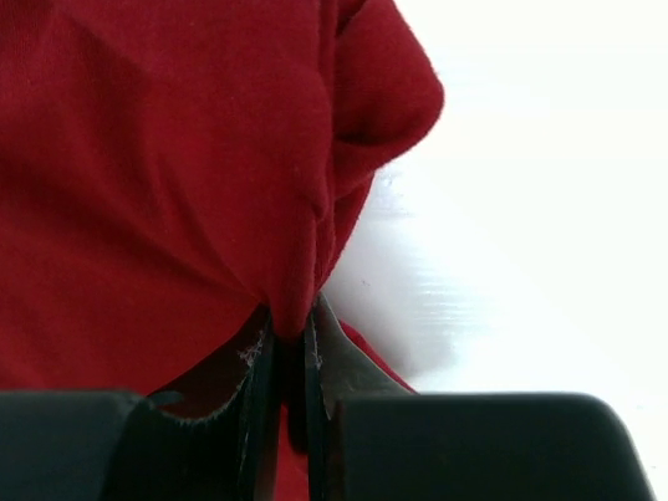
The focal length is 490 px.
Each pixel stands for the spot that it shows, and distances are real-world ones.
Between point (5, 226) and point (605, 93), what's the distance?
around 186 mm
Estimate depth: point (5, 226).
around 142 mm
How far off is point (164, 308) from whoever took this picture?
around 150 mm
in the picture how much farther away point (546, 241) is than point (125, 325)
around 24 mm
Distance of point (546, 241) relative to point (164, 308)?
around 133 mm
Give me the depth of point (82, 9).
around 111 mm
